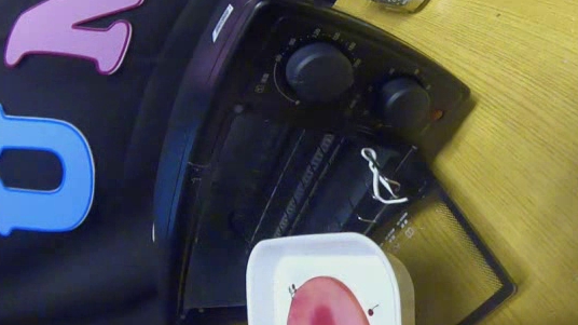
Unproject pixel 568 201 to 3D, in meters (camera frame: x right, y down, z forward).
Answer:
(0.185, 0.024, 0.181)

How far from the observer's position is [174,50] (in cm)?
65.9

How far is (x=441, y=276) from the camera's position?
0.872ft

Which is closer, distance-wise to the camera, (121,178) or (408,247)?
(408,247)

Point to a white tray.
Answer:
(278, 269)

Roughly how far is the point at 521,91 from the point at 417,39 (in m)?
0.161

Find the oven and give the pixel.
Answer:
(314, 139)

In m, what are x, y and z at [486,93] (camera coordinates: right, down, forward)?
(0.160, -0.074, 0.261)

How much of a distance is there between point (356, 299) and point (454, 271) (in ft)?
0.448

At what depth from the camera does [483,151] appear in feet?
0.843

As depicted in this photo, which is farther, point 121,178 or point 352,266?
point 121,178

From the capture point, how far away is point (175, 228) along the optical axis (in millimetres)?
250

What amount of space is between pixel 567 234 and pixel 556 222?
0.013m

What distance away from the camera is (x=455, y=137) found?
0.939ft

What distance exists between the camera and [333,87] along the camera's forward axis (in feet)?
0.631

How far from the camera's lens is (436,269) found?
27.3 cm

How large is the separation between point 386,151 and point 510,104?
11.1 cm

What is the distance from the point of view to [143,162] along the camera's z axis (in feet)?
2.519

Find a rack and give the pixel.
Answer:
(292, 178)

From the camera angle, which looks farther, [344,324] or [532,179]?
[532,179]
